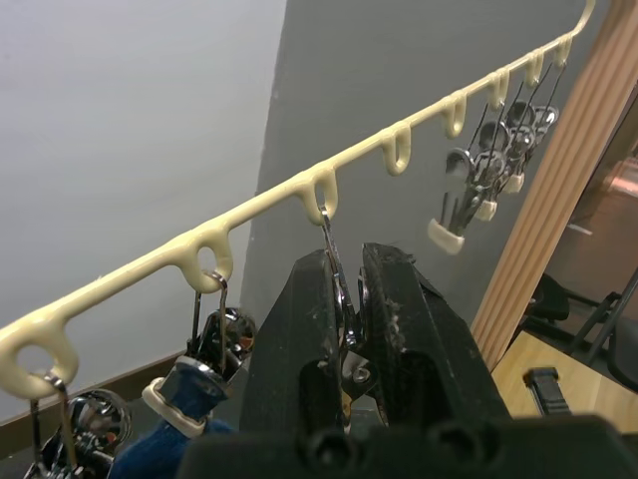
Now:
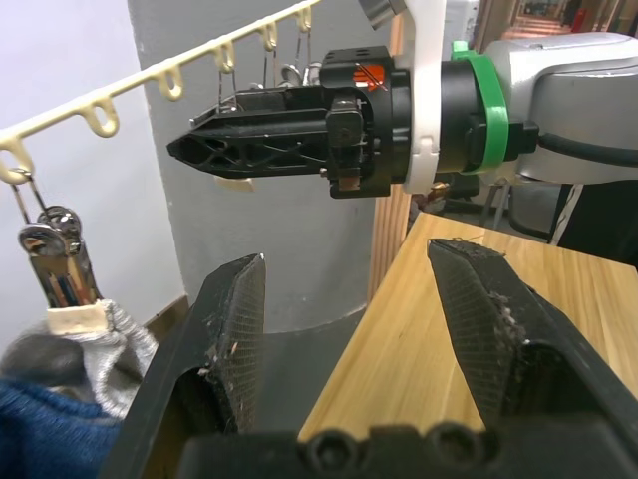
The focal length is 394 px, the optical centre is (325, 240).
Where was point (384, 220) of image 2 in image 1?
[483, 329]
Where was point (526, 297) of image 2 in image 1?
on the gripper
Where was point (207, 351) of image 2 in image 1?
on the gripper
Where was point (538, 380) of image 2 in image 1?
on the gripper
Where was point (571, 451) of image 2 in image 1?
on the gripper
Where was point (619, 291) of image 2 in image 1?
out of view
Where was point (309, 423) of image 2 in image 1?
out of view
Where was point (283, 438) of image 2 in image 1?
on the gripper
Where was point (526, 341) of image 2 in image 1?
on the gripper
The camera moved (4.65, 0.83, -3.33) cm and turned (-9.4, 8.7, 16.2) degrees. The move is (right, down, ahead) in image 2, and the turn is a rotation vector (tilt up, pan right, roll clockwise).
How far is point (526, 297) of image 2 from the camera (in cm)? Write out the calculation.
Same point in image 1: it moves with the camera, so can't triangulate
Depth by eye ≈ 7.1 cm
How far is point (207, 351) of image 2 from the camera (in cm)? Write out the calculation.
Same point in image 1: it moves with the camera, so can't triangulate
Depth by eye ≈ 6.5 cm
